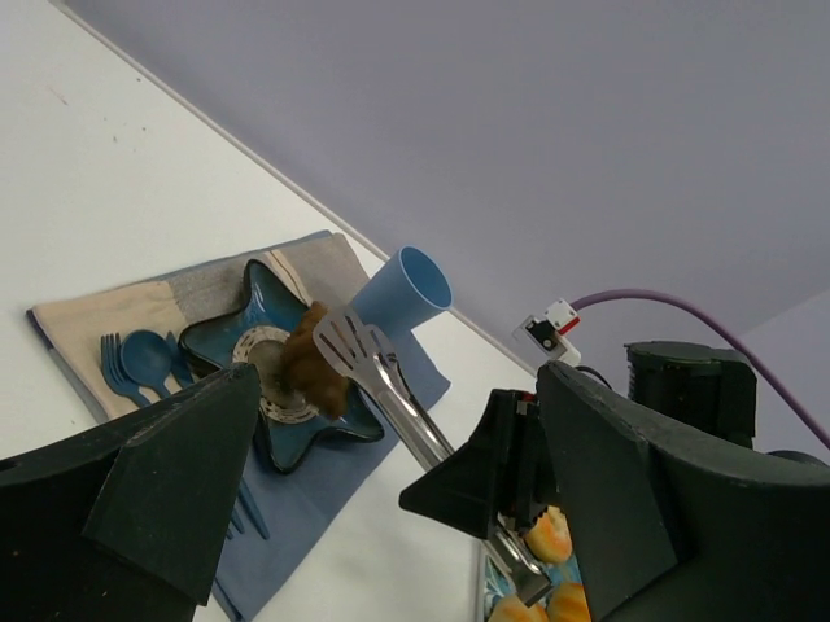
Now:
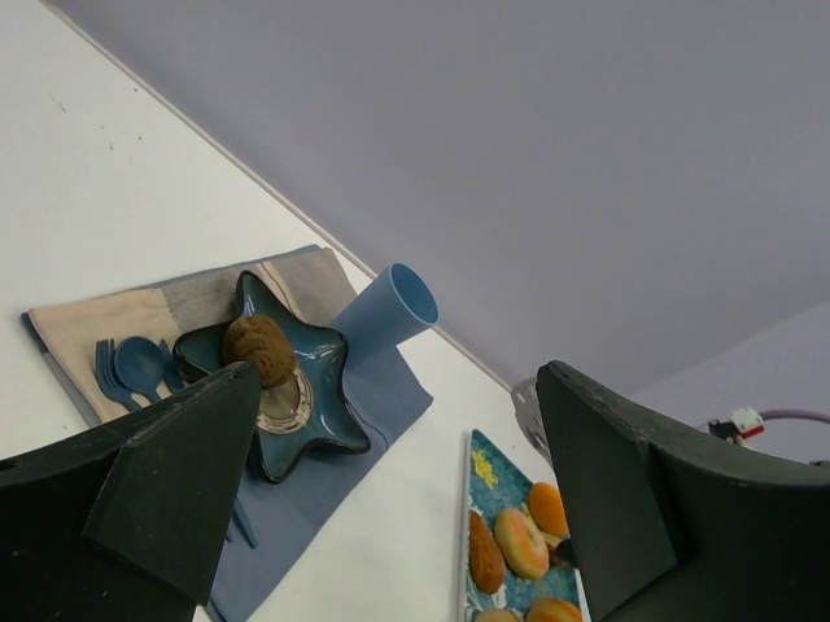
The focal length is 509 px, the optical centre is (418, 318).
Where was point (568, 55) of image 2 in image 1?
[582, 20]
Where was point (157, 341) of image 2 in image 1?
[164, 334]
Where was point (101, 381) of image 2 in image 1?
[108, 376]
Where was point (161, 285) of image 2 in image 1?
[167, 277]
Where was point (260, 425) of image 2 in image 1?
[270, 415]
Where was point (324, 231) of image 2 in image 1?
[335, 215]
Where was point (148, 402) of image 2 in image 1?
[156, 396]
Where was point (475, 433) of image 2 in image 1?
hidden
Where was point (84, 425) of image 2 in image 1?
[91, 421]
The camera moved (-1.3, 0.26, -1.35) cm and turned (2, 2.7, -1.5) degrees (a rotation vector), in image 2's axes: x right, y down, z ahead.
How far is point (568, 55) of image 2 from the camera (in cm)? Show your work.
In image 1: (582, 20)
Lens distortion: small
With the camera's turn undone = (582, 20) rotated by (-2, -2.7, 1.5) degrees = (560, 51)
Parallax in x = 560 - 568 = -8 px, too small to triangulate
Estimated depth ~ 63.4 cm
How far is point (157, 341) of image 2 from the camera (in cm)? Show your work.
In image 1: (164, 334)
Lens distortion: small
With the camera's turn undone = (164, 334) rotated by (-2, -2.7, 1.5) degrees = (132, 345)
Parallax in x = 132 - 157 = -25 px
Pixels from centre = 132 - 418 = -286 px
Depth = (focal length * move right - pixels from centre * move ahead) / parallax = (509 * (-1.3) - (-286) * (-1.35)) / (-25) = (-661.7 - 386.1) / (-25) = -1047.8 / (-25) = 41.9 cm
